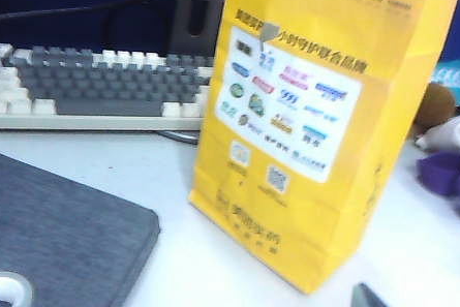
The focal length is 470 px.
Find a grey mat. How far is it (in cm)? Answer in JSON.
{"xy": [11, 235], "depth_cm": 37.2}
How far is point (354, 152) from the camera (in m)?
0.331
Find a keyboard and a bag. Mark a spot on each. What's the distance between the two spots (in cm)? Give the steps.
Keyboard: at (104, 82), depth ≈ 57.9 cm
Bag: at (320, 112), depth ≈ 33.4 cm
Gap in the image plane ≈ 21.5 cm
Depth gap = 57.9 − 33.4 = 24.5 cm
Total distance = √(gap in the image plane² + depth gap²) = √(21.5² + 24.5²) = 32.6 cm
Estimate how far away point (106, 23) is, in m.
0.654
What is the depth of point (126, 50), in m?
0.692
